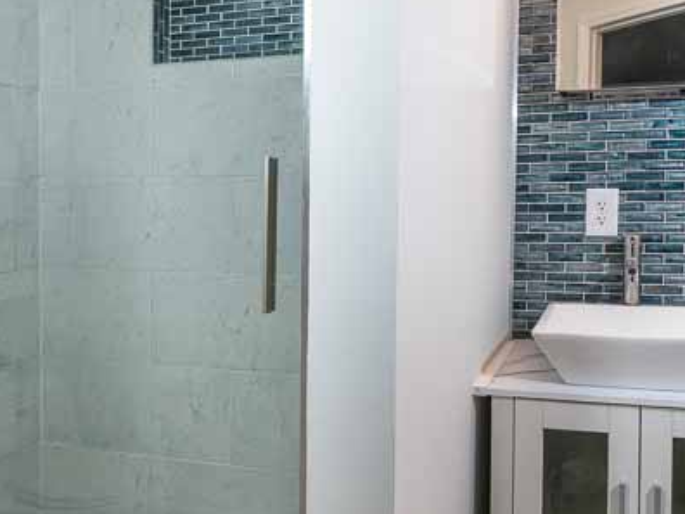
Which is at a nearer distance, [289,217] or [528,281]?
[289,217]

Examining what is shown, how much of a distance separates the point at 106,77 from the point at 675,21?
1.54 m

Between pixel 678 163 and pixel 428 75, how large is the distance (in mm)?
1104

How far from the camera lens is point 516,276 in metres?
2.04

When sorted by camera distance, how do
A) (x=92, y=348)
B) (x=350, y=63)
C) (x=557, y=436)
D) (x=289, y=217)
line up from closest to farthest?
1. (x=350, y=63)
2. (x=289, y=217)
3. (x=557, y=436)
4. (x=92, y=348)

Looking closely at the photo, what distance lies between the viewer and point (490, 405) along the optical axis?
64.1 inches

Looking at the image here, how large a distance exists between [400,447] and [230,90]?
3.08ft

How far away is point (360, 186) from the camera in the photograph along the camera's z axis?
981 mm

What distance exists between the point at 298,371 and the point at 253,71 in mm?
707

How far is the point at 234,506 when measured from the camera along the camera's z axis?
1.73 m

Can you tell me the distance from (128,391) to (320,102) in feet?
3.74

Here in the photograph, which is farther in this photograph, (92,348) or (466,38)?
(92,348)

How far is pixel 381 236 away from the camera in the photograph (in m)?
0.98

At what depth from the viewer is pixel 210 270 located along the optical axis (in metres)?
1.71

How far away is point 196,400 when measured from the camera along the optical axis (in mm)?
1766

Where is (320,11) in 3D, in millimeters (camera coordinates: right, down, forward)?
(-22, -370, 981)

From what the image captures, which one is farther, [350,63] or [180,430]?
[180,430]

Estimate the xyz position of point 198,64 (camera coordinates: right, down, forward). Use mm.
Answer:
(-325, -467, 1628)

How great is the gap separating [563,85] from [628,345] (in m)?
0.86

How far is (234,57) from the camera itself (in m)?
1.57

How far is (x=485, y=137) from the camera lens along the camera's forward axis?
1.65m

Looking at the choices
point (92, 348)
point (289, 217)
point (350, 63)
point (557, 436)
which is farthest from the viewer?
point (92, 348)

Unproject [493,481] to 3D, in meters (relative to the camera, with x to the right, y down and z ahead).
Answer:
(0.37, 0.51, 1.53)
